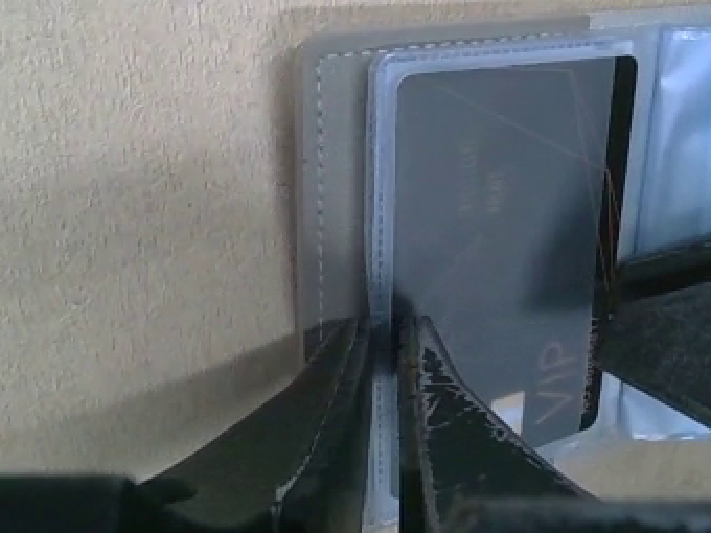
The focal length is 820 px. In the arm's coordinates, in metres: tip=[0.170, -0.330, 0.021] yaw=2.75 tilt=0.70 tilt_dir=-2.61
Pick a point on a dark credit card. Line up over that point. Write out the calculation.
Dark credit card: at (511, 153)
Spot straight below the gripper: (365, 314)
Gap right in the picture ≈ 0.027 m
Gap up in the picture ≈ 0.031 m
Picture right, in the arm's axes = (cos(yaw), sin(yaw)) = (cos(2.75), sin(2.75)) = (-0.924, 0.382)
Picture up, in the arm's axes = (-sin(yaw), cos(yaw)) = (-0.382, -0.924)
Move = gap right × picture right + gap up × picture up = 0.027 × (-0.924, 0.382) + 0.031 × (-0.382, -0.924) = (-0.037, -0.018) m
New position = tip + move = (0.170, -0.330) + (-0.037, -0.018) = (0.133, -0.348) m
Distance to move = √((-0.037)² + (-0.018)²) = 0.041 m
Lined up already (within 0.02 m)? 0.041 ≥ 0.02, so no
